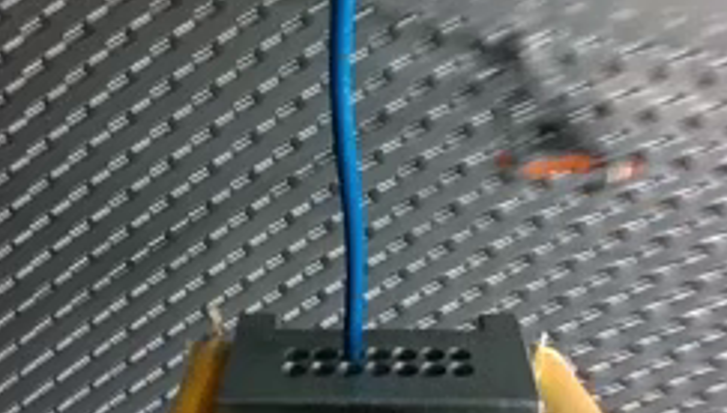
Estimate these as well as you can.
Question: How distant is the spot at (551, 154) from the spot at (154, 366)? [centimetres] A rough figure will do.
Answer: Approx. 24 centimetres

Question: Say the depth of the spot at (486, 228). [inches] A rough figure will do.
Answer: Approx. 17 inches

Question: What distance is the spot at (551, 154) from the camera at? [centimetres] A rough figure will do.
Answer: Approx. 42 centimetres

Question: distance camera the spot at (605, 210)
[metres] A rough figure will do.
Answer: Approx. 0.43 metres

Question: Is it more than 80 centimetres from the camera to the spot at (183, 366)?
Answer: No

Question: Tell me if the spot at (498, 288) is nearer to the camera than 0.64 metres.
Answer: Yes

